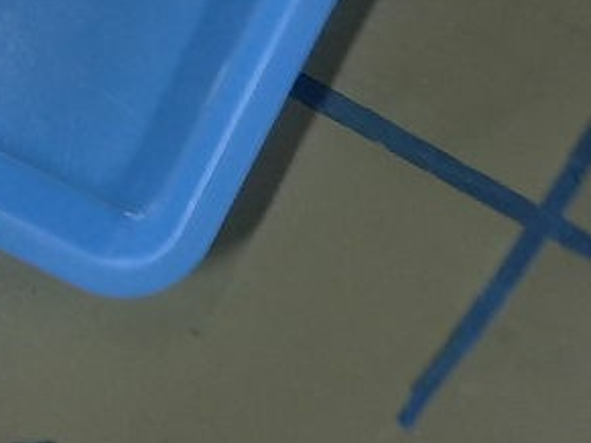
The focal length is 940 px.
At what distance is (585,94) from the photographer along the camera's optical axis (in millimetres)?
351

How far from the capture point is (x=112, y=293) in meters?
0.349

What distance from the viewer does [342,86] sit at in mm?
356

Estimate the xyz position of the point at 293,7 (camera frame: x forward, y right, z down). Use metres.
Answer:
(0.314, -0.001, -0.073)

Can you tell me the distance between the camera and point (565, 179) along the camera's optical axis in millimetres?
361

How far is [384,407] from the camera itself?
392mm

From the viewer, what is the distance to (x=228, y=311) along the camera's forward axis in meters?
0.384

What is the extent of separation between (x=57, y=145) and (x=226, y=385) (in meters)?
0.119

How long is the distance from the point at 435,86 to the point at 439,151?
2.5 centimetres

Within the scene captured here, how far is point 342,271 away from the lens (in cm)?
37.7

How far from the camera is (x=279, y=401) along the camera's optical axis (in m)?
0.394

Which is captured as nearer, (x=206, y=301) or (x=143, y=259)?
(x=143, y=259)

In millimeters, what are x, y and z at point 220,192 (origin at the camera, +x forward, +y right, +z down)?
(335, -27, -11)

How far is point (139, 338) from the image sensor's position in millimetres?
390

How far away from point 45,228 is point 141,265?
0.130 feet

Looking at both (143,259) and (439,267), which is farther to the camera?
(439,267)

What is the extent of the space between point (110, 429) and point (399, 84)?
187mm

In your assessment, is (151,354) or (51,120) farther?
(151,354)

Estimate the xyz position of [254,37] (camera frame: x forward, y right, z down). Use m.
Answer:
(0.333, -0.015, -0.066)

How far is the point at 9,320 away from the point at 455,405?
185mm

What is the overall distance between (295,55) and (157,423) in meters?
0.171
